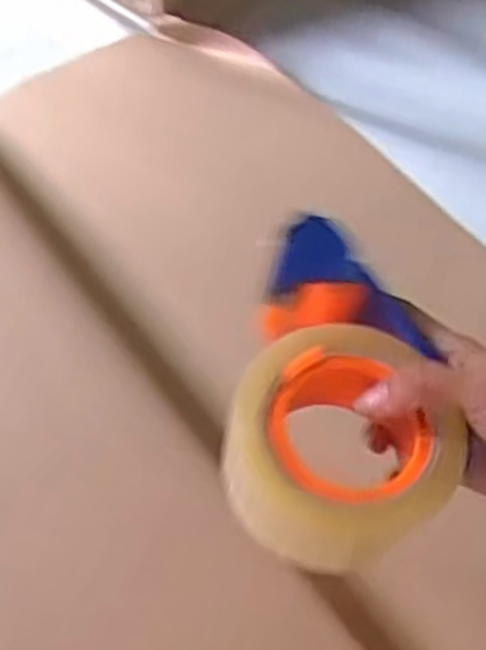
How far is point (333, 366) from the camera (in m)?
0.337
